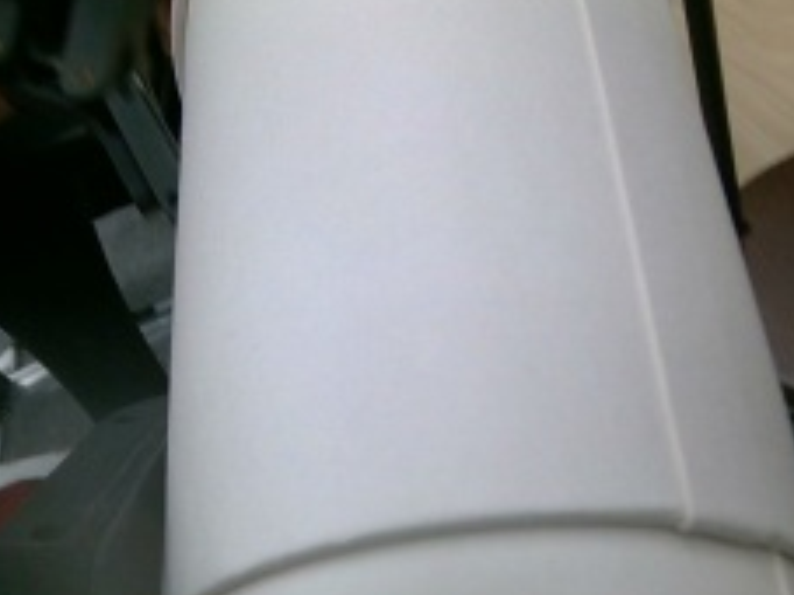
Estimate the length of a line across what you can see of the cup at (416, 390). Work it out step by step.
Physical size ≈ 5.7 cm
Edges: (173, 390), (778, 390)
Apparent size = 778 − 173 = 605 px
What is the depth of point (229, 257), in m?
0.072
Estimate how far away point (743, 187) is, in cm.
24.6
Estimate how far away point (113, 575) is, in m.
0.069
